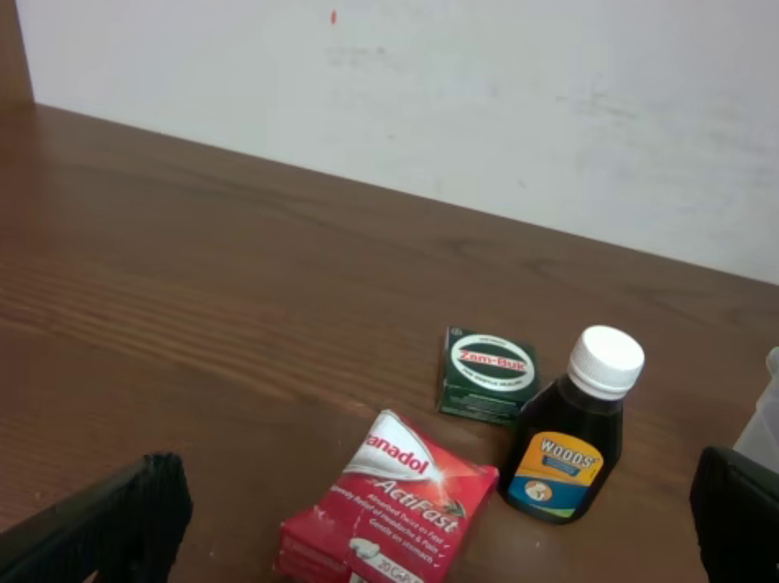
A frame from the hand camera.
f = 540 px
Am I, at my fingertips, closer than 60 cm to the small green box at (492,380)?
yes
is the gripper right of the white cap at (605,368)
no
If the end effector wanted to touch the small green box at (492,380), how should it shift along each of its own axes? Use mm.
right by 41 mm, down by 127 mm, forward by 205 mm
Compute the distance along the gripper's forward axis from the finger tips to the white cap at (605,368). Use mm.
121 mm
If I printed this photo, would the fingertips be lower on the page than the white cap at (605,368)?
yes
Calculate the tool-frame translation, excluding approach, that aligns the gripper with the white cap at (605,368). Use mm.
right by 77 mm, down by 60 mm
